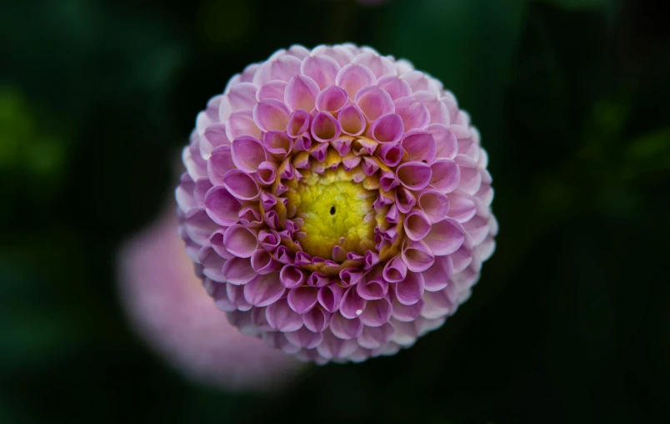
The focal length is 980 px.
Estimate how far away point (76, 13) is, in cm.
27.7
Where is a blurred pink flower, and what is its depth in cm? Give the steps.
Position in the image: (191, 316)
Edges: (124, 246), (257, 390)
Apparent size = √((257 − 124)² + (390 − 246)²) = 196 px
Real size ≈ 4.9 cm
Distance = focal length × real size ÷ apparent size = 980 × 4.9 ÷ 196 = 24.5 cm
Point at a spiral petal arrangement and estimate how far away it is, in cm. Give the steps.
Position in the image: (336, 202)
Edges: (226, 87), (448, 315)
Apparent size = √((448 − 226)² + (315 − 87)²) = 318 px
Real size ≈ 5.8 cm
Distance = focal length × real size ÷ apparent size = 980 × 5.8 ÷ 318 = 17.9 cm
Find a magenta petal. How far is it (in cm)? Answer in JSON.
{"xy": [263, 290], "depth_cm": 18.0}
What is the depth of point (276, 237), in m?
0.18
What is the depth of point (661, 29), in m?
0.33
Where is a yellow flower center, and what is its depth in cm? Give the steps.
Position in the image: (333, 213)
Edges: (305, 175), (362, 254)
Apparent size = √((362 − 305)² + (254 − 175)²) = 97 px
Real size ≈ 1.8 cm
Distance = focal length × real size ÷ apparent size = 980 × 1.8 ÷ 97 = 18.2 cm
